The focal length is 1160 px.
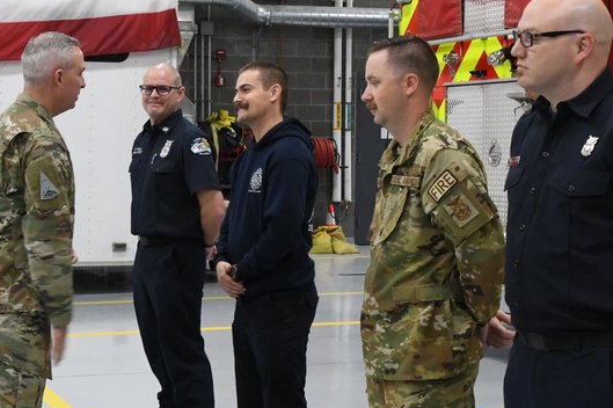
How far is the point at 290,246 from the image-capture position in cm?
498

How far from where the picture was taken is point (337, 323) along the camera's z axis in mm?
11255

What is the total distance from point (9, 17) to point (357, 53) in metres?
7.67

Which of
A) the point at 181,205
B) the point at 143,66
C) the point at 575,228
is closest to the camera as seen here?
the point at 575,228

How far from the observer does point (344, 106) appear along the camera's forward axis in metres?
18.2

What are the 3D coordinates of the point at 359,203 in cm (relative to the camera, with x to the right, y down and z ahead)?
(83, -1, 1847)

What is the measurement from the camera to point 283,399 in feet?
16.4

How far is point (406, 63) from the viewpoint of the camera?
13.4 feet

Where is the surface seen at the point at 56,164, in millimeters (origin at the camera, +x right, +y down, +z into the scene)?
(-1036, -167, 4766)

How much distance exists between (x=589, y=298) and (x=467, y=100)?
5.86 m

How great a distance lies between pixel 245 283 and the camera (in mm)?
5076

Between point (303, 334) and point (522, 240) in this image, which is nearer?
point (522, 240)

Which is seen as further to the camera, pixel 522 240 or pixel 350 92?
pixel 350 92

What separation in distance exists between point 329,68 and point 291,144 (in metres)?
13.2

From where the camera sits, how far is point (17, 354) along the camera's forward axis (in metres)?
4.83

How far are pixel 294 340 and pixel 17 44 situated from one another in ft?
24.9

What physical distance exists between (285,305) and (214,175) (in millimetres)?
1377

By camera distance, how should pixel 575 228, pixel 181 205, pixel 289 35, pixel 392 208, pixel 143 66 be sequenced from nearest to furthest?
pixel 575 228, pixel 392 208, pixel 181 205, pixel 143 66, pixel 289 35

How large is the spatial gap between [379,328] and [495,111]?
506 cm

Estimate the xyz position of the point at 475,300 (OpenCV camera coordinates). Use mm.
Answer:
(544, 313, 3826)

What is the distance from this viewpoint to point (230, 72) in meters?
17.6

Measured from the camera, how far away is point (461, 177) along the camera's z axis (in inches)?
149
